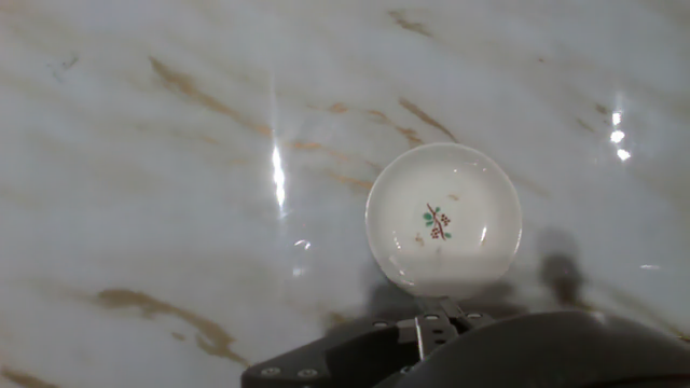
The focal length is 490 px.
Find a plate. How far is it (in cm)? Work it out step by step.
Position in the image: (444, 215)
Endpoints: (366, 220), (521, 220)
Size in the image = 521 − 366 = 155 px
True size ≈ 10.2 cm
Depth = focal length × true size ÷ size in the image = 490 × 10.2 ÷ 155 = 32.2 cm
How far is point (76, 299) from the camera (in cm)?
31.7
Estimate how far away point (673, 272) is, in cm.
33.9
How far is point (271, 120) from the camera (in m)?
0.333
